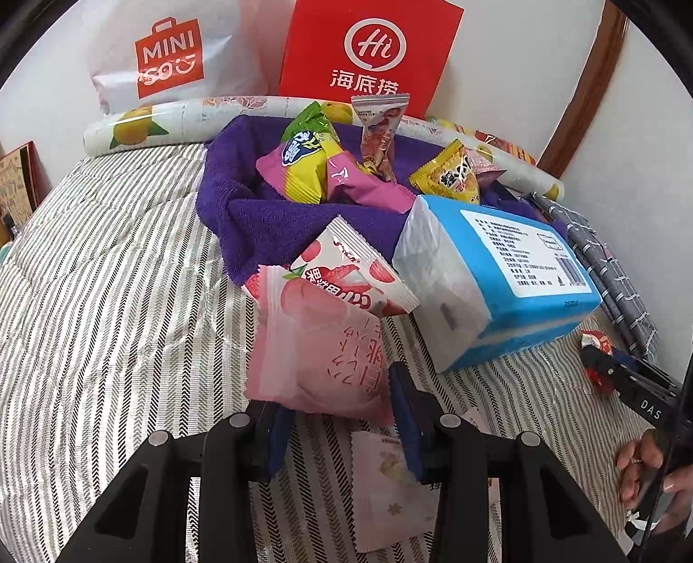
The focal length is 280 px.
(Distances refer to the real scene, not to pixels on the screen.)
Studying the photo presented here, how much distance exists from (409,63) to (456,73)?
19.7cm

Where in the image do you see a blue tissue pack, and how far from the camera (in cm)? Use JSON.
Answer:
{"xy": [497, 273], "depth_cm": 11.7}

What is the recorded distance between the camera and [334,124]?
297mm

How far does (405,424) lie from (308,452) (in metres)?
0.047

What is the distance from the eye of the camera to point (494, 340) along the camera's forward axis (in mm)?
123

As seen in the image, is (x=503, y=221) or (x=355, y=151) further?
(x=355, y=151)

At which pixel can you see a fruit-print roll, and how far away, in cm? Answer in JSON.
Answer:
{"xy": [176, 119], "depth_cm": 23.5}

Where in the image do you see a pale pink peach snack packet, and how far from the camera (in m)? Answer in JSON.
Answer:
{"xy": [318, 341], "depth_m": 0.099}

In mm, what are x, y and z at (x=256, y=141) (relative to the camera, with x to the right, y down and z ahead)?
(-92, -148, 253)

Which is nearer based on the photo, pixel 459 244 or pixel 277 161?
pixel 459 244

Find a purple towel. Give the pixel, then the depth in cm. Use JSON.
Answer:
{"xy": [257, 219], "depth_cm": 14.1}

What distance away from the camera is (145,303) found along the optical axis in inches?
4.97

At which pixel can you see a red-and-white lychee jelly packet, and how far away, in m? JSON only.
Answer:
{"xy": [348, 269], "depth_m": 0.142}

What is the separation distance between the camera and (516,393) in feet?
0.458

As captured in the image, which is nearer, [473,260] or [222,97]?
[473,260]

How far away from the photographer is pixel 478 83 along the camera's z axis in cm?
41.7

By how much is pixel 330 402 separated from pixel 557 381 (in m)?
0.177

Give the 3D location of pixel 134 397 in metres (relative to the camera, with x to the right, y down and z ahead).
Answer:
(-0.098, 0.052, 0.092)

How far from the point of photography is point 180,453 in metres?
0.058

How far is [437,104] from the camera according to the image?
455 mm

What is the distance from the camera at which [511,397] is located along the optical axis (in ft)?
0.450

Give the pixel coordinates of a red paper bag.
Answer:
(370, 47)

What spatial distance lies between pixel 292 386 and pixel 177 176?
23.8 cm
